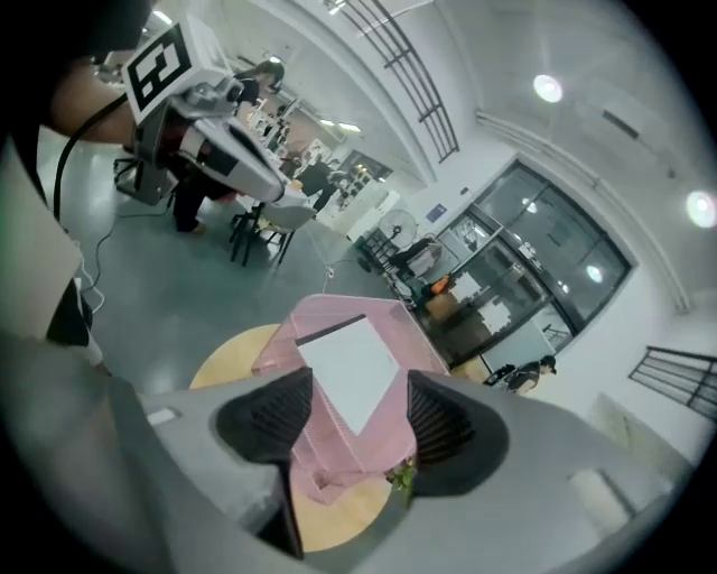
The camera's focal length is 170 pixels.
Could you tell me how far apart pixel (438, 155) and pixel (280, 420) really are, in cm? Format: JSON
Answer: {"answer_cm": 469.3}
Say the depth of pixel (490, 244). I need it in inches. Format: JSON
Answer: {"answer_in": 112.2}
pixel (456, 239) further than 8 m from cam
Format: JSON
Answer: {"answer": false}
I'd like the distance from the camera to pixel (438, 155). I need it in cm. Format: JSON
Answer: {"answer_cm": 309.5}
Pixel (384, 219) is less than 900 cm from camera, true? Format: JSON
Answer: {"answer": true}
